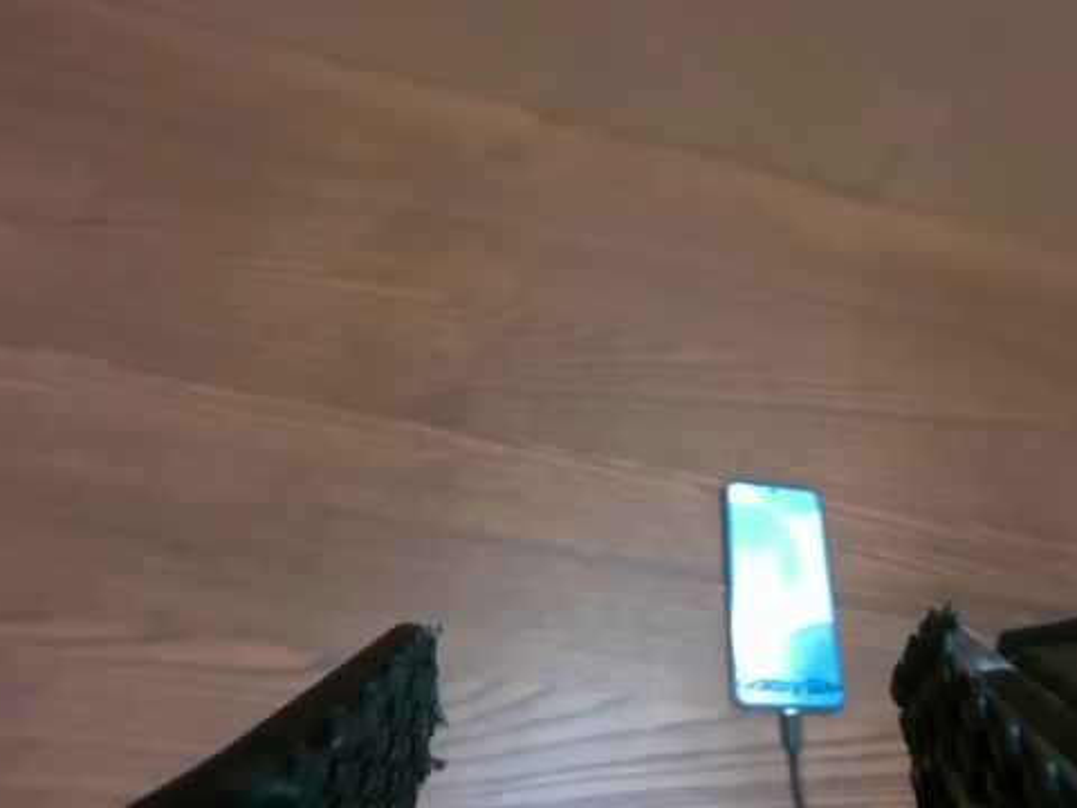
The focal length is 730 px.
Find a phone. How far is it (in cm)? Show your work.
Position in the image: (788, 672)
Edges: (773, 484), (791, 708)
Size in the image = √((791 - 773)² + (708 - 484)²) = 225 px
True size ≈ 15.7 cm
Depth = focal length · true size / size in the image = 730 · 15.7 / 225 = 50.9 cm
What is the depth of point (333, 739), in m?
0.064
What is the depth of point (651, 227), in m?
0.676
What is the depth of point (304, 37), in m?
0.677
